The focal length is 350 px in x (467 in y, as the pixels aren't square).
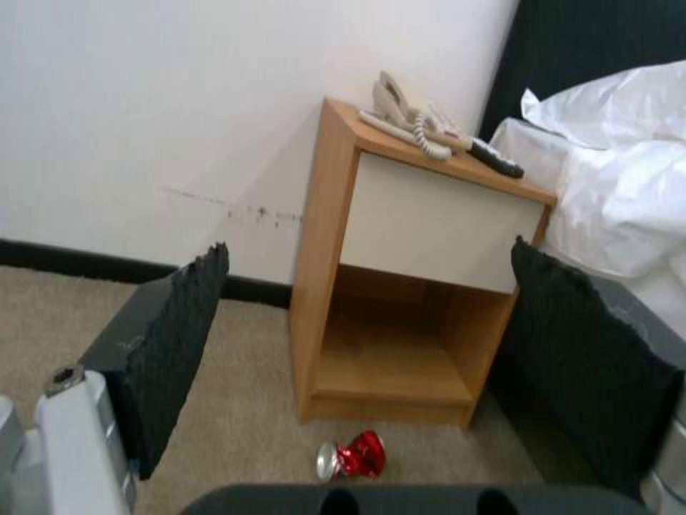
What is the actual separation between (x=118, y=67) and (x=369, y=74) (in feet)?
1.724

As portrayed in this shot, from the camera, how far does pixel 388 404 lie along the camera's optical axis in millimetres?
747

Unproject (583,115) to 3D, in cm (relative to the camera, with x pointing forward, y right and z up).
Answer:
(72.2, 49.5, 22.3)

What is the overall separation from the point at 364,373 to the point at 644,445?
700 mm

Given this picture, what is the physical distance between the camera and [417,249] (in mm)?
607

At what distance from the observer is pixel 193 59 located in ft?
2.386

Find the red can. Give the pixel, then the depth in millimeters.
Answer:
(354, 455), 636 millimeters

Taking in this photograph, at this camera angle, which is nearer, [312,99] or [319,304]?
[319,304]

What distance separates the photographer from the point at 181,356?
93 mm

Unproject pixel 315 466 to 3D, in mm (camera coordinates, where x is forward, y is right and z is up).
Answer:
(646, -53, -287)

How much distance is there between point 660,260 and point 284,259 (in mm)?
748

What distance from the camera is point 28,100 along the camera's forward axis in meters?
0.698

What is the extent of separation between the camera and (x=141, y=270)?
86.1cm

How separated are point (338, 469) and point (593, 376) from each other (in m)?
0.593

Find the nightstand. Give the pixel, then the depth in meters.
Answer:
(401, 287), 0.997 meters

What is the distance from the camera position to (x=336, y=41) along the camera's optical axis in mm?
766

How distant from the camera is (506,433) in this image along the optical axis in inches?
32.90

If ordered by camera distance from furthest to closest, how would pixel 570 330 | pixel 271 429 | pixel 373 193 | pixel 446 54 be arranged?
pixel 446 54 > pixel 271 429 > pixel 373 193 > pixel 570 330

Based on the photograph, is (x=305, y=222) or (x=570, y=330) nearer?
(x=570, y=330)
